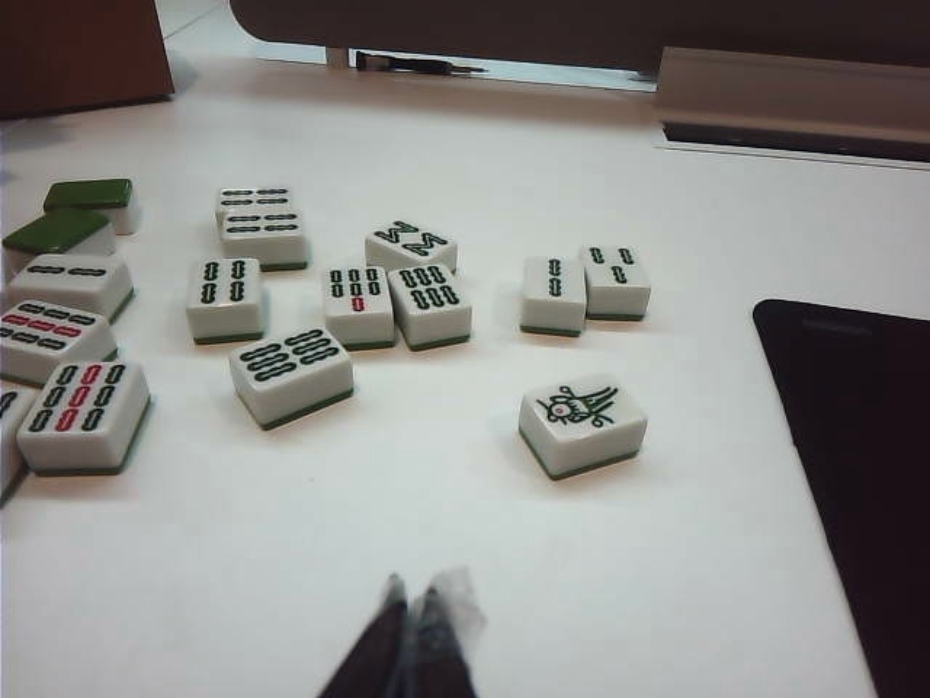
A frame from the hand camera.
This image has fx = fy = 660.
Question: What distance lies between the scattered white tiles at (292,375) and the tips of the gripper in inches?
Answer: Approximately 7.6 inches.

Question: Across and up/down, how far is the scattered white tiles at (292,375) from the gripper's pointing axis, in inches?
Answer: Left by 2.7 inches, down by 2.5 inches.

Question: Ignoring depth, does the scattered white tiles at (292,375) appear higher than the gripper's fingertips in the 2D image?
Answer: Yes.

